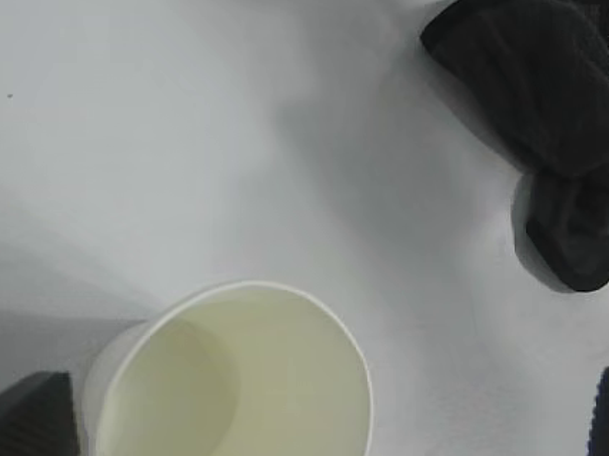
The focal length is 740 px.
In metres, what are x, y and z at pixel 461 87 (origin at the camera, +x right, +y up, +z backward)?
(0.066, 0.059, -0.312)

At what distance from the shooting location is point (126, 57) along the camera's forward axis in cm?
24.9

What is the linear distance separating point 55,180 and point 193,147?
4.7cm

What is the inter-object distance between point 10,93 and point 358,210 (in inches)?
4.94

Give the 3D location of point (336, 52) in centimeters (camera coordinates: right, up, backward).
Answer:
(1.2, 6.8, -28.6)

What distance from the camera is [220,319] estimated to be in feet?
0.80

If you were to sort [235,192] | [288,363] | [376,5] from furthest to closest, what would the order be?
[376,5], [235,192], [288,363]

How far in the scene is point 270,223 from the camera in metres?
0.27

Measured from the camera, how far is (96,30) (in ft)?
0.81

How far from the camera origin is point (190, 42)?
10.23 inches

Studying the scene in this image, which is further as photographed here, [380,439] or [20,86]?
[380,439]

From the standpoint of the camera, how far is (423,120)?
301mm

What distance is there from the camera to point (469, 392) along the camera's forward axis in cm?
29.6

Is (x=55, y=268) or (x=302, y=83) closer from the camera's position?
(x=55, y=268)

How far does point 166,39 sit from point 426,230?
12.3 centimetres

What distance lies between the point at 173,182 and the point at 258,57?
57 millimetres

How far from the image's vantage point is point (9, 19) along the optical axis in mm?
234

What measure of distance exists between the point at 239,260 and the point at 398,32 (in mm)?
117

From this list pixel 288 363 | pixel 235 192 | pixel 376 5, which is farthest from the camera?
pixel 376 5

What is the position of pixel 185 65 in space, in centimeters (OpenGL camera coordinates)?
(-4.1, 5.6, -25.8)

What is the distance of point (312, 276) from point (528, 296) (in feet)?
0.34

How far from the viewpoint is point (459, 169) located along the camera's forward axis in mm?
306

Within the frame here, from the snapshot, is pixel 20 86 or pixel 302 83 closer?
pixel 20 86
